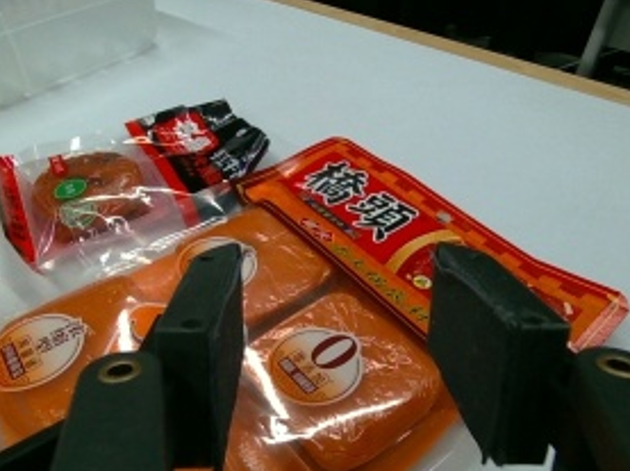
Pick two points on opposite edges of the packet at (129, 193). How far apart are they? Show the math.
Physical size ≈ 14.1 cm
Opposite edges: (3, 228), (260, 158)
Size in pixels = √((260 - 3)² + (228 - 158)²) = 266 px
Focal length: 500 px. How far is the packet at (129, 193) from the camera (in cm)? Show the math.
Distance from the camera = focal length · physical size / size in pixels = 500 · 14.1 / 266 = 26.5 cm
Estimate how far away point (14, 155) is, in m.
0.321
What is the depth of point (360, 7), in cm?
160.5
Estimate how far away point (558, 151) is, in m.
0.322
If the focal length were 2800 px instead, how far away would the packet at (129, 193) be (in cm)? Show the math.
Distance from the camera = focal length · physical size / size in pixels = 2800 · 14.1 / 266 = 148.4 cm
